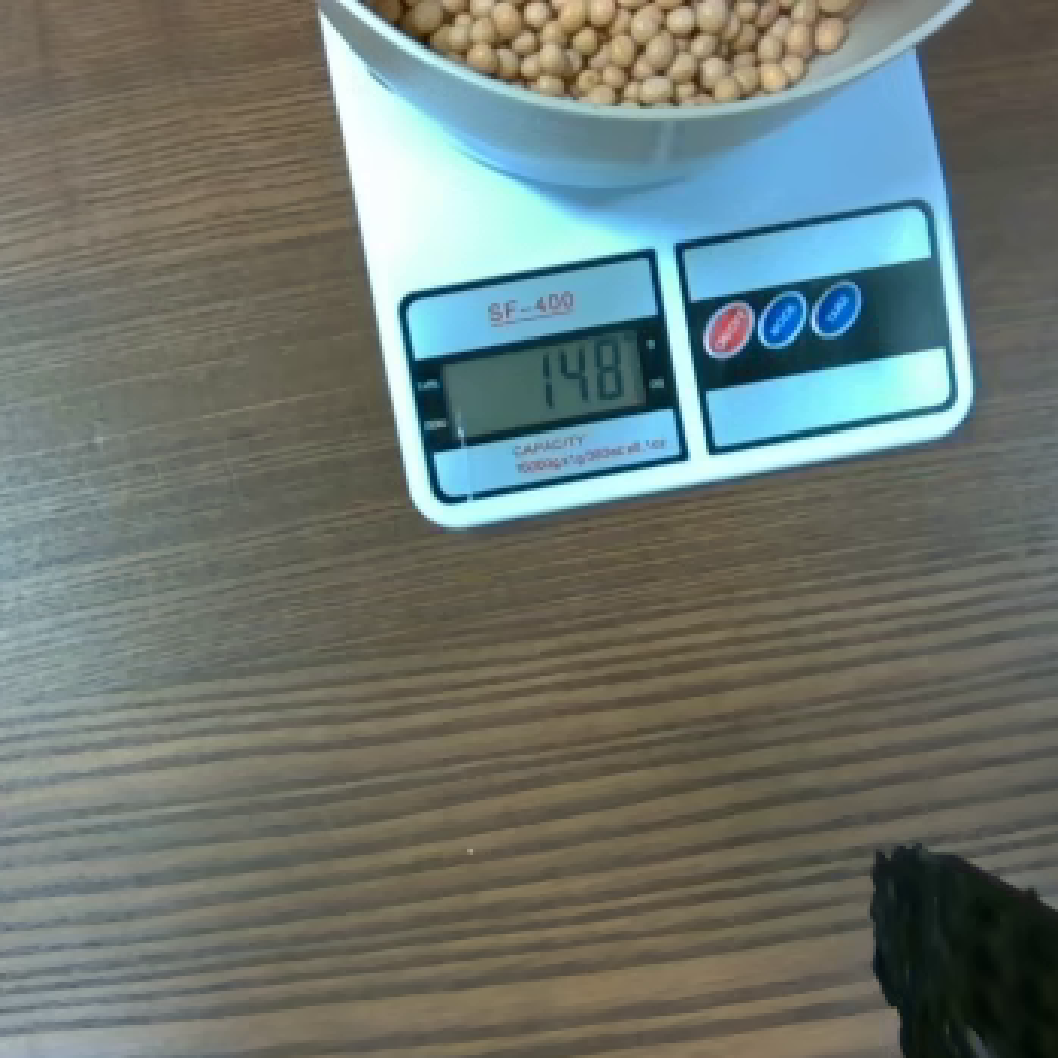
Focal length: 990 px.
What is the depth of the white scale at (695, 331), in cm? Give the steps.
Real span: about 15.1 cm
Edge pixels: (372, 281), (941, 175)
Span in the image = sqrt((941 - 372)^2 + (281 - 175)^2) = 579 px
Distance = focal length * real span / span in the image = 990 * 15.1 / 579 = 25.8 cm
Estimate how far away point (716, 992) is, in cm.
27.0
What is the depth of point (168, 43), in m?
0.282
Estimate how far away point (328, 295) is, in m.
0.278
